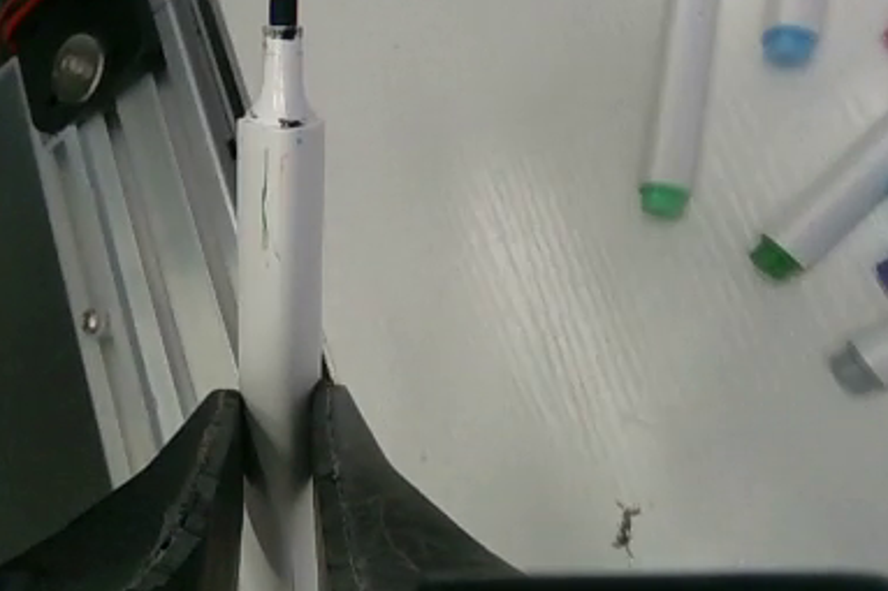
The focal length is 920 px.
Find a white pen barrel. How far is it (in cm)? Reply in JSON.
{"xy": [279, 158], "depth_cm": 12.5}
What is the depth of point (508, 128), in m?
0.274
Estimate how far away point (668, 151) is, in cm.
24.2
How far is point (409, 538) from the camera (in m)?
0.084
